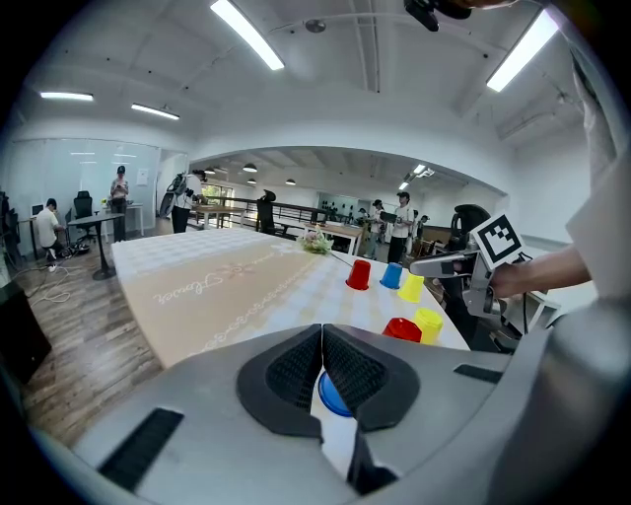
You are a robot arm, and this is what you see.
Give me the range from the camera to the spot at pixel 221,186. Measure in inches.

The depth is 176.6 inches.

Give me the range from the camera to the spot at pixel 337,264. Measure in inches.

The depth is 24.0 inches.

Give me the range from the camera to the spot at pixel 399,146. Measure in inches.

The depth is 73.5 inches.

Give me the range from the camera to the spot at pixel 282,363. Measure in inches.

The depth is 2.5 inches.

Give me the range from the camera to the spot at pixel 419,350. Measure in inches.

The depth is 2.3 inches.

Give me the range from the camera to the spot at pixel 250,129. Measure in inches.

The depth is 100.2 inches.

